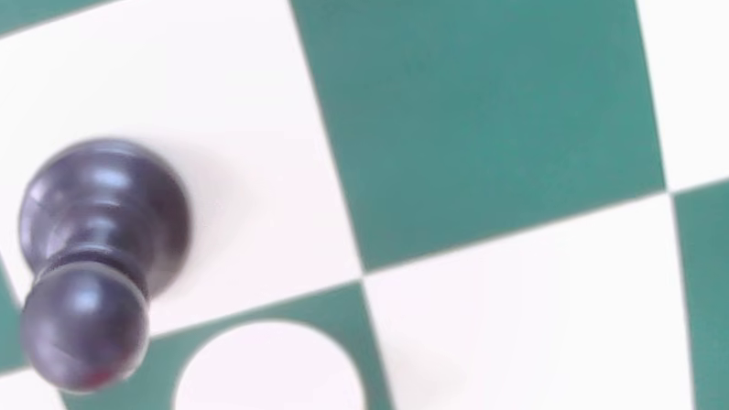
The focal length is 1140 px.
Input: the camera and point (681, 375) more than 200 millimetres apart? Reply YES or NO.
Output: NO
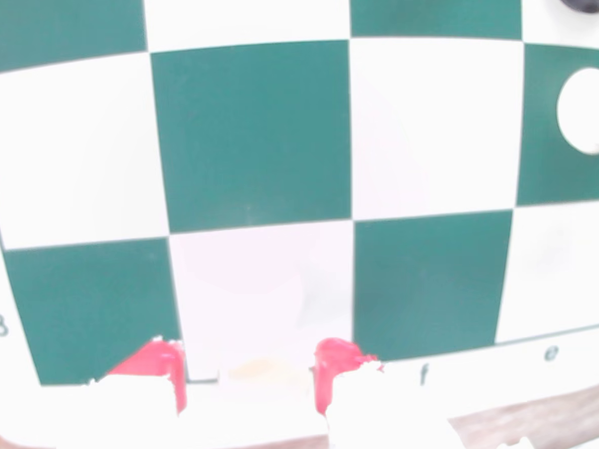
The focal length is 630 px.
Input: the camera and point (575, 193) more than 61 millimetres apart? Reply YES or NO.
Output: YES
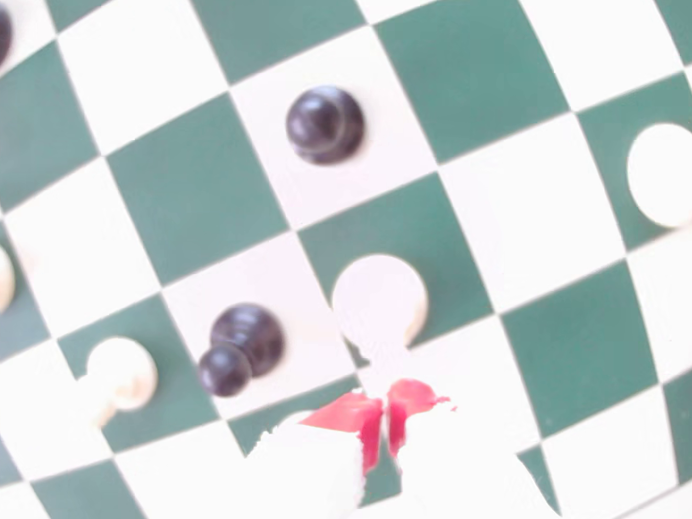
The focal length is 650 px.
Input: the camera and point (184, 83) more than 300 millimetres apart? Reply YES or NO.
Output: NO
